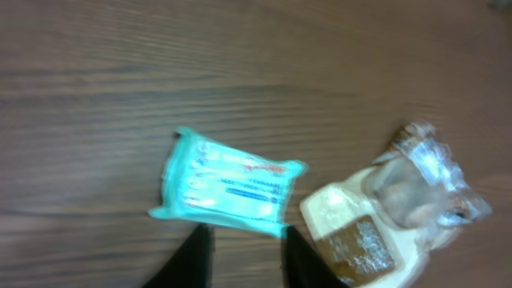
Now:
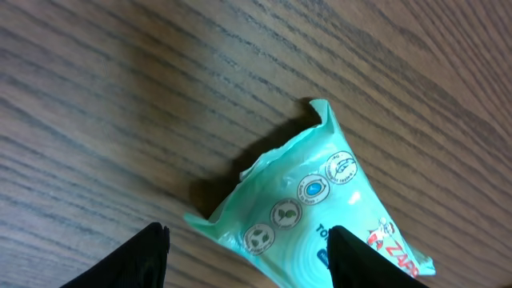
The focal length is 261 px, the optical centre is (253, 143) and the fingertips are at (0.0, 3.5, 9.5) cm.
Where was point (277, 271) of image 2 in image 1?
[212, 210]
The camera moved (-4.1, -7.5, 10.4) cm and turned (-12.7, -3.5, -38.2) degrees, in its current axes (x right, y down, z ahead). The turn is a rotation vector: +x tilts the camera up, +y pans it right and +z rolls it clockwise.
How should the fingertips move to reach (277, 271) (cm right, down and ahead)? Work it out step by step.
Same point in image 1: (212, 210)
Lens distortion: small
With the camera's turn undone = (212, 210) rotated by (12.7, 3.5, 38.2) degrees = (214, 121)
Parallax in y = 121 - 271 = -150 px
Pixels from centre = 121 - 143 = -22 px
Depth = (focal length * move down - pixels from centre * move ahead) / parallax = (261 * (-7.5) - (-22) * 10.4) / (-150) = (-1957.5 - (-228.8)) / (-150) = -1728.7 / (-150) = 11.5 cm
Right of the camera = (x - centre x) * depth / focal length = (277 - 253) * 11.5 / 261 = 1.1 cm
Down from the camera = (y - centre y) * depth / focal length = (271 - 143) * 11.5 / 261 = 5.6 cm
From the fingertips = (right, down, depth) - fingertips = (1.1, 5.6, 11.5) - (0.0, 3.5, 9.5) = (1.1, 2.1, 2.0) cm
Between the fingers? no
